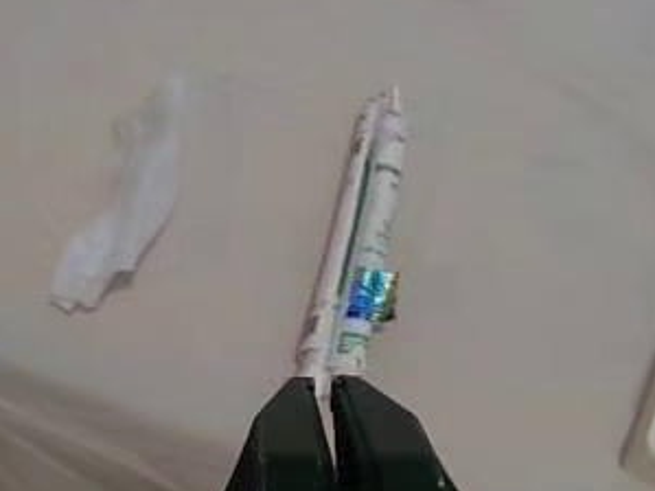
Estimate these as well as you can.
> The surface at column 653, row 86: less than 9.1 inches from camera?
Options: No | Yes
No
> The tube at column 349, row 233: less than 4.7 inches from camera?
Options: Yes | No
No
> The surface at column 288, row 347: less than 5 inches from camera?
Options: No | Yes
No
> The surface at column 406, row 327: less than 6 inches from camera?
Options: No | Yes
No
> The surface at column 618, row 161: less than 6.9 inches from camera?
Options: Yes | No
No
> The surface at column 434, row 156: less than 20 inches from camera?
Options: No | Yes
Yes
